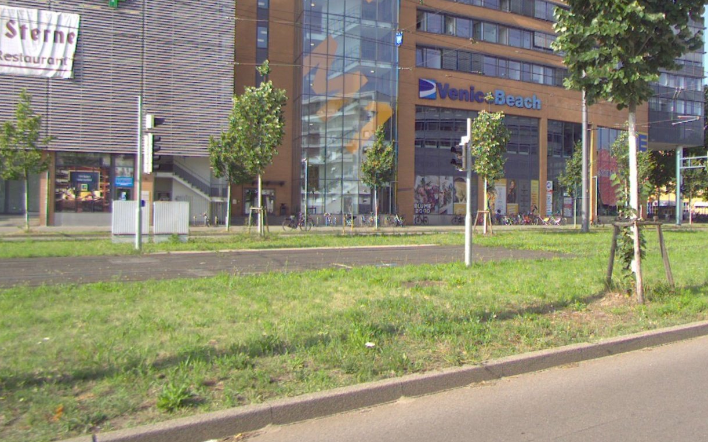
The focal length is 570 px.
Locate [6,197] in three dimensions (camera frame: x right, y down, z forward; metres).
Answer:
(-22.43, -1.55, 39.22)

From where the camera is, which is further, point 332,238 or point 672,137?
point 672,137

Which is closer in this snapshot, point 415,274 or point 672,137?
point 415,274

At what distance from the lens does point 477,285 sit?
9.79 m

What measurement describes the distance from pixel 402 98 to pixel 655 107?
39.4 meters

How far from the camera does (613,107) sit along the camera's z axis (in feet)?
26.0

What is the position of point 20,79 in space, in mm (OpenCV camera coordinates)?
(-20388, -8462, 36755)

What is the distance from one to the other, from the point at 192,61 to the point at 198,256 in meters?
29.3

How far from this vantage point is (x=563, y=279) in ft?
32.5

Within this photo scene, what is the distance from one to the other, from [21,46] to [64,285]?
109 ft

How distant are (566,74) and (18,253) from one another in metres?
14.5

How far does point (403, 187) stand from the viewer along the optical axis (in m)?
50.8

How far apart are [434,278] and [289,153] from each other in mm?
37839

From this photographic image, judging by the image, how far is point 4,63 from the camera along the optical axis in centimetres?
3651

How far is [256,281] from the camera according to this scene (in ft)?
33.5

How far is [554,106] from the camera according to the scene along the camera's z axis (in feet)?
187

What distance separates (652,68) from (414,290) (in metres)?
4.83

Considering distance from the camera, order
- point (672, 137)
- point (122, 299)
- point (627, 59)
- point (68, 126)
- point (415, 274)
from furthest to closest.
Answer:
point (672, 137), point (68, 126), point (415, 274), point (122, 299), point (627, 59)

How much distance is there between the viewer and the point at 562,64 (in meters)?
8.32

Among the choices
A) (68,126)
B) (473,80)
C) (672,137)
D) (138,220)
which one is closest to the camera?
(138,220)

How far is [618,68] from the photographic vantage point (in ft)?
24.2

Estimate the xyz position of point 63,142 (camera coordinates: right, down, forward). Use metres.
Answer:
(-18.21, -4.78, 37.64)

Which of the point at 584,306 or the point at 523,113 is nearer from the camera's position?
the point at 584,306
